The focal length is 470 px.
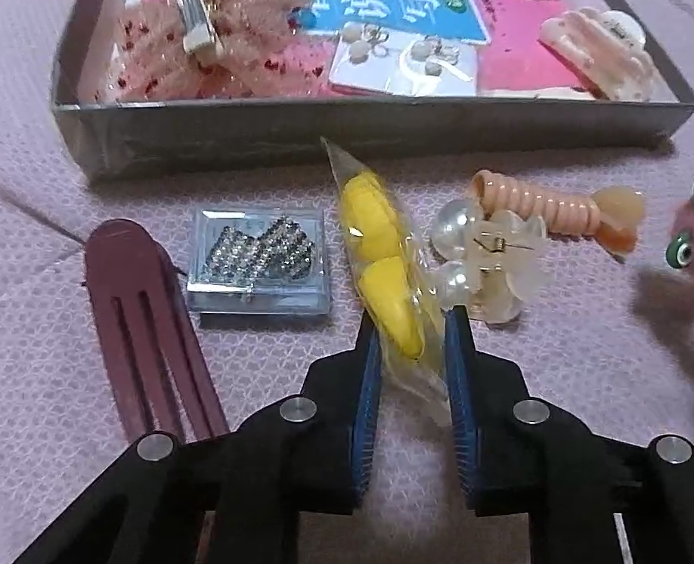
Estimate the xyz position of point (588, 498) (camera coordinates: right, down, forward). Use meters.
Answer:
(0.034, 0.034, 0.058)

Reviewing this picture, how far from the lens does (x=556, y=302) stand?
0.17 meters

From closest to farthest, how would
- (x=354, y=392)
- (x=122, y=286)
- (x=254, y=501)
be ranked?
1. (x=254, y=501)
2. (x=354, y=392)
3. (x=122, y=286)

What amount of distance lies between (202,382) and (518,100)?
0.15 meters

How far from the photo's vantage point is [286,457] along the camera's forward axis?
0.246 feet

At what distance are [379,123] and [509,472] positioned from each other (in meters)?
0.12

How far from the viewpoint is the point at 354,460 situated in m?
0.08

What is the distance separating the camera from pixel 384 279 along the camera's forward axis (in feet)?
0.39

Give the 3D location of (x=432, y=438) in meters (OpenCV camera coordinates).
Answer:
(0.026, 0.051, 0.142)

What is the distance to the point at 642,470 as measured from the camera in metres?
0.07

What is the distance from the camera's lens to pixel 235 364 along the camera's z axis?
0.14m

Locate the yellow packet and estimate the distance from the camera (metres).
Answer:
[382,251], 0.127 metres

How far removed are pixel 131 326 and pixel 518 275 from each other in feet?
0.42

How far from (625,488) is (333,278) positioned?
0.373ft

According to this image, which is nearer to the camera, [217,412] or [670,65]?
[217,412]

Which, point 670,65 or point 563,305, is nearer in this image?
point 563,305

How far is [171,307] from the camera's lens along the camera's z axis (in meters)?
0.14

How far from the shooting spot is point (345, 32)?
0.19m
